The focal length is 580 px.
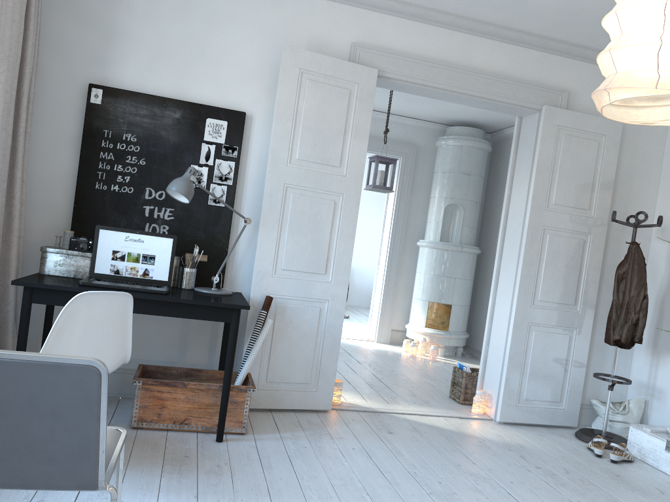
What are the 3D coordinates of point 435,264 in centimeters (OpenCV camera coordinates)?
(118, 3, 684)

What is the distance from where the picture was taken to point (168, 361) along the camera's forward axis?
3.76 meters

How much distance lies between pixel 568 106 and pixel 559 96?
12 cm

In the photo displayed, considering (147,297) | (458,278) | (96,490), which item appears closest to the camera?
(96,490)

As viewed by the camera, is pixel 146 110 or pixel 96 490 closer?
pixel 96 490

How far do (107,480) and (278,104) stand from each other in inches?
104

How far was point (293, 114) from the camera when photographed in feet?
12.1

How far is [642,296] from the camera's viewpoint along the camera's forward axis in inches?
156

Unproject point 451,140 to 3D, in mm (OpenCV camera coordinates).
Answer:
(1375, -1423, 6828)

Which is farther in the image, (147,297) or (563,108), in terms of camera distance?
(563,108)

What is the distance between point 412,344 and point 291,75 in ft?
12.4

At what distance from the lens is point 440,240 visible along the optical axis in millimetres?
6913

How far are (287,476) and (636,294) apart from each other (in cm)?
272

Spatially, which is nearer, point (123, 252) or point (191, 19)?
point (123, 252)

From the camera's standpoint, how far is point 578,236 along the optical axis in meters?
4.32

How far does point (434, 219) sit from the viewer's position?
6963 millimetres

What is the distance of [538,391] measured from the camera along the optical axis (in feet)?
14.1

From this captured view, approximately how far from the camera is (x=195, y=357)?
12.5 ft

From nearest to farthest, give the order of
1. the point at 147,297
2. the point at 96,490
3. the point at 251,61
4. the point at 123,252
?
the point at 96,490, the point at 147,297, the point at 123,252, the point at 251,61

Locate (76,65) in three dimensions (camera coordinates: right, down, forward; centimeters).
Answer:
(-157, -119, 353)

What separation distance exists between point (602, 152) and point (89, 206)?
11.8 feet

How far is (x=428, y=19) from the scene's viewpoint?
3982 mm

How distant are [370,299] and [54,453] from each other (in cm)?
1009
